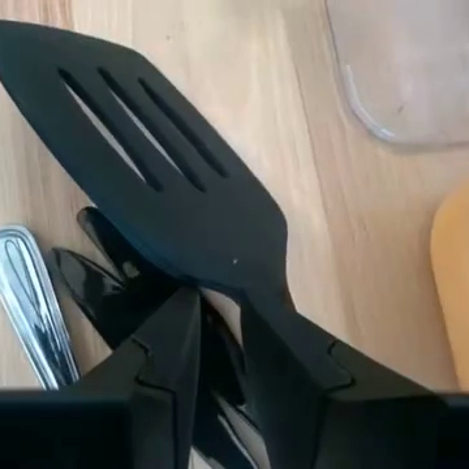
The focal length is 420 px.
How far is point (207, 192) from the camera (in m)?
0.14
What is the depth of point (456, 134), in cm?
18.9
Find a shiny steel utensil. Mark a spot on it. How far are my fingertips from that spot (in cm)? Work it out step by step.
Where the fingertips would meet: pixel (225, 304), depth: about 10.9 cm
Shiny steel utensil: pixel (13, 262), depth: about 15.8 cm
Forward = object depth - fingertip depth = 15.8 - 10.9 = 4.9 cm
Right of the fingertips: about -7.4 cm
Down from the fingertips: about -0.7 cm
Straight-line distance = sqrt(forward^2 + right^2 + down^2) = sqrt(4.9^2 + (-7.4)^2 + (-0.7)^2) = 8.9 cm
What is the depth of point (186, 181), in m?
0.13
